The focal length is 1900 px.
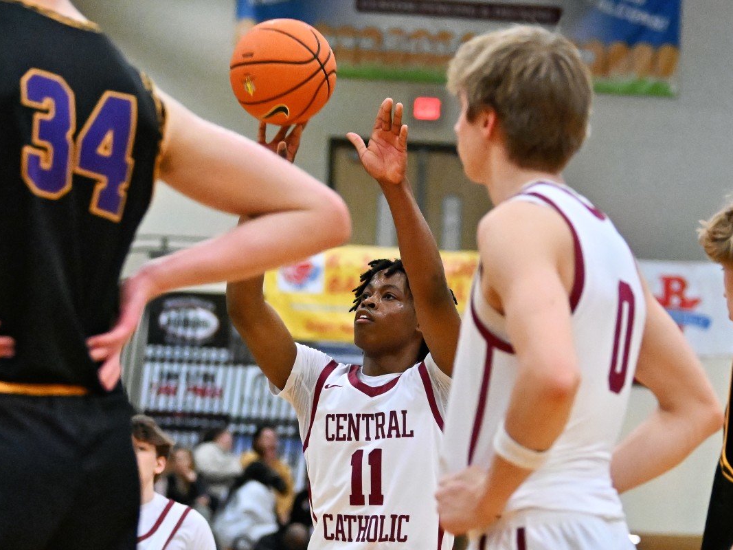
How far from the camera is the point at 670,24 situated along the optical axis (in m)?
26.3

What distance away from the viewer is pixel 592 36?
1035 inches

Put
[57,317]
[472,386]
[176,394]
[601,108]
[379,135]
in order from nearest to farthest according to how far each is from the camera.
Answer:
[57,317]
[472,386]
[379,135]
[176,394]
[601,108]

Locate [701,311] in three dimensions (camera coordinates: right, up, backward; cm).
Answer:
(428, -47, -2424)

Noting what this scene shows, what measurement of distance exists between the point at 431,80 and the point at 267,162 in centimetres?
2223

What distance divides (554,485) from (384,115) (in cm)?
322

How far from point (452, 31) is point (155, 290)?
74.1ft

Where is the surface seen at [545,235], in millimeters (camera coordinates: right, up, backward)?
(370, 82, -3925)

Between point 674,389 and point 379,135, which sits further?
point 379,135

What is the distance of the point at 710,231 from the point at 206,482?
14461 mm

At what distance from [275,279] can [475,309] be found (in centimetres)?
1819

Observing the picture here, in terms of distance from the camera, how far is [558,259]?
393 centimetres

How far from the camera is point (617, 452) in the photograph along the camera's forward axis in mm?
4772

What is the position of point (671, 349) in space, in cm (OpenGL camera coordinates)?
(75, -18, -464)

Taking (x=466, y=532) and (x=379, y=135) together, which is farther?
(x=379, y=135)

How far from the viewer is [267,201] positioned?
409 centimetres

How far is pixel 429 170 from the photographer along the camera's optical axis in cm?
2607

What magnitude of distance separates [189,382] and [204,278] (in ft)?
61.9

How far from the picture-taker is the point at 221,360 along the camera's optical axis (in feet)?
75.3

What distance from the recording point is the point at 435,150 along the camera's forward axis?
2629 cm

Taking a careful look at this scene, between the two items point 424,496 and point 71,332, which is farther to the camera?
point 424,496

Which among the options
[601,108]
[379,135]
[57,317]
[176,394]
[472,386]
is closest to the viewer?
[57,317]

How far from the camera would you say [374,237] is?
25.5 m
